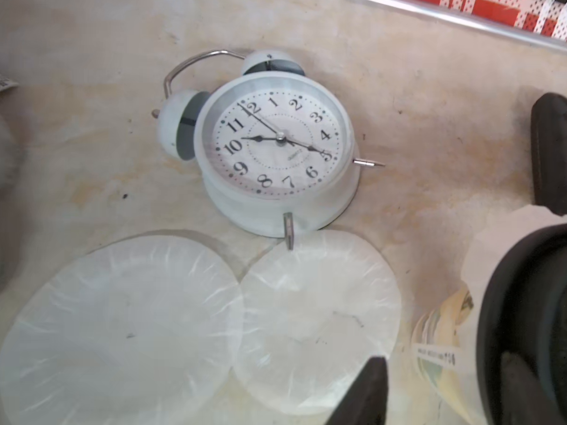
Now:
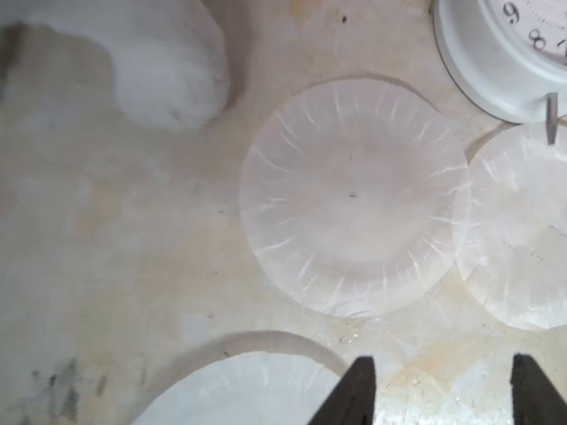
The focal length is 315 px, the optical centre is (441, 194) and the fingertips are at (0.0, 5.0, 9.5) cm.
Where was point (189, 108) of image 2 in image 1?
out of view
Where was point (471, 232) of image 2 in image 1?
[248, 338]
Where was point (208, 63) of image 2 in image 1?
out of view
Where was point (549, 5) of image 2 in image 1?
[273, 156]
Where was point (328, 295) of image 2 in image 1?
out of view
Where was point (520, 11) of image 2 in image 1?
[248, 165]
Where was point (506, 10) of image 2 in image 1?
[236, 167]
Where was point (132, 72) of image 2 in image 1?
out of view
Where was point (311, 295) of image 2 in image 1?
out of view
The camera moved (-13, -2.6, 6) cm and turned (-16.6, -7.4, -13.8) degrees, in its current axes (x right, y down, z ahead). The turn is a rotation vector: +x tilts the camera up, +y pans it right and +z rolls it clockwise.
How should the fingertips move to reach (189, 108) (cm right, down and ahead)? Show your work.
In image 1: out of view, so can't triangulate
Depth ≈ 13.8 cm
Right of the camera ≈ -11.1 cm
Down from the camera ≈ -3.6 cm
Offset = (right, down, depth) - fingertips = (-11.1, -3.6, 13.8) - (0.0, 5.0, 9.5) = (-11.1, -8.6, 4.3) cm
If I closed now, would that point be between the fingertips? no
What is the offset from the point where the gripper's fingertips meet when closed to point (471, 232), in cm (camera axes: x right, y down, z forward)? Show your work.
In image 1: (248, 338)
Lens distortion: small
Corrected for the turn = (248, 338) rotated by (16.6, 7.4, 13.8) degrees = (295, 195)
Shift in x = 295 - 471 = -176 px
Pixels from centre = 295 - 441 = -146 px
Depth = (focal length · move right - pixels from centre · move ahead) / shift = (315 · (-13) - (-146) · 6) / (-176) = (-4095 - (-876)) / (-176) = -3219 / (-176) = 18.3 cm
Right of the camera ≈ 1.7 cm
Down from the camera ≈ 2.0 cm
Offset = (right, down, depth) - fingertips = (1.7, 2.0, 18.3) - (0.0, 5.0, 9.5) = (1.7, -3.0, 8.8) cm
If I closed now, would that point be between the fingertips? no
